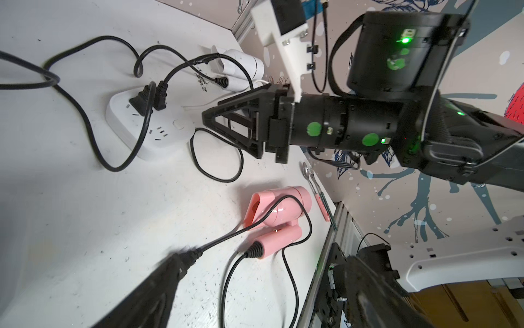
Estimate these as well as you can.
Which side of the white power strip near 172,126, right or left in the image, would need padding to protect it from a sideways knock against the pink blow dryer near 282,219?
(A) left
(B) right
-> (B)
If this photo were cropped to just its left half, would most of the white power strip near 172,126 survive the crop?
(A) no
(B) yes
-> (B)
